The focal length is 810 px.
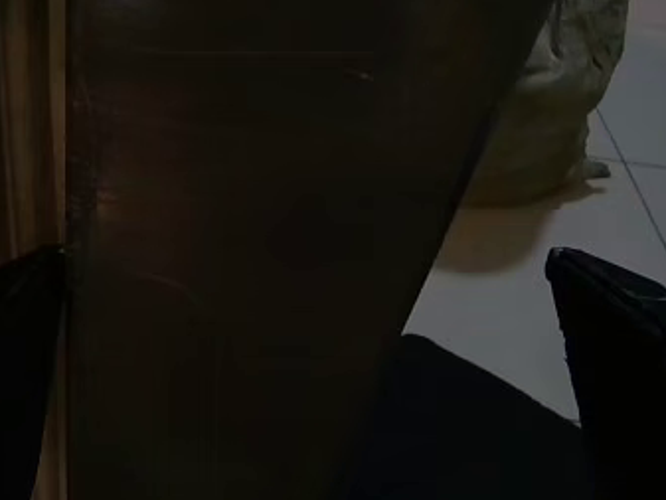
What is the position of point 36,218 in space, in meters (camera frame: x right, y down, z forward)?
(-0.039, -0.004, 0.102)

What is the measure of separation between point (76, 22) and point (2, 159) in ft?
0.077

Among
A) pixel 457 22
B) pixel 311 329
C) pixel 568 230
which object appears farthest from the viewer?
pixel 568 230

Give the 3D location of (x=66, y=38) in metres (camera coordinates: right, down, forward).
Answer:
(-0.030, -0.023, 0.084)

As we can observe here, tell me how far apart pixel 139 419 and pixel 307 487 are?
0.122ft

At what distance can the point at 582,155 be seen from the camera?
1241 mm

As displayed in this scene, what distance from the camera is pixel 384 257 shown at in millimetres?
111

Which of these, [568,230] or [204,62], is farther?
[568,230]

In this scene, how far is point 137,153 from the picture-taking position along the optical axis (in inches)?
3.73

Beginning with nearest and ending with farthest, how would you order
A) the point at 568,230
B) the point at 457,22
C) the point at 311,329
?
the point at 457,22, the point at 311,329, the point at 568,230

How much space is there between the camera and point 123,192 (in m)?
0.099

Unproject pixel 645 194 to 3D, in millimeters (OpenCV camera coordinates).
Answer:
(497, -92, 1326)

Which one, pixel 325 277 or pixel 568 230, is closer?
pixel 325 277

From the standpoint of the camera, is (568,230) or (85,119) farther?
(568,230)

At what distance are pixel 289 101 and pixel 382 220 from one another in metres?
0.023

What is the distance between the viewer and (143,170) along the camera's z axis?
0.317ft

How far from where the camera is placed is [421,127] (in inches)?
3.77

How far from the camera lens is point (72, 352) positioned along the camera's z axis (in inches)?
4.63

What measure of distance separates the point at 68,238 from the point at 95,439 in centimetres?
4.5

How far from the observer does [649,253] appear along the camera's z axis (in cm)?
123.5

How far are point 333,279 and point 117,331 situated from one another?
33 mm

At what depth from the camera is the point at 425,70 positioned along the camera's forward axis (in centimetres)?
9.0
